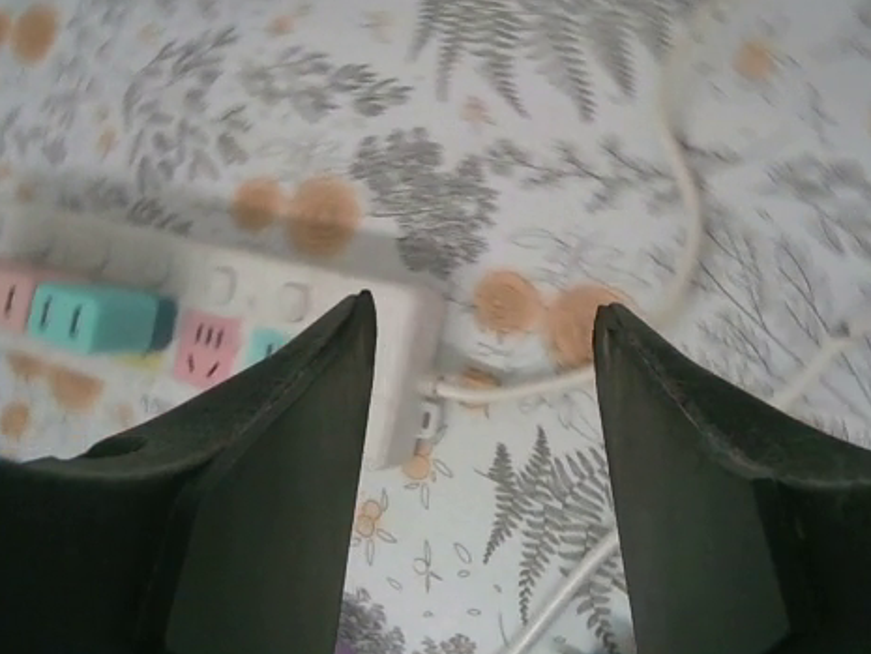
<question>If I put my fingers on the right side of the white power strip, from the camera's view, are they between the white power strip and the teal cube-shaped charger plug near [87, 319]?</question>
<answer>no</answer>
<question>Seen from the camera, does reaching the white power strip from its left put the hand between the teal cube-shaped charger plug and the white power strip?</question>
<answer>yes</answer>
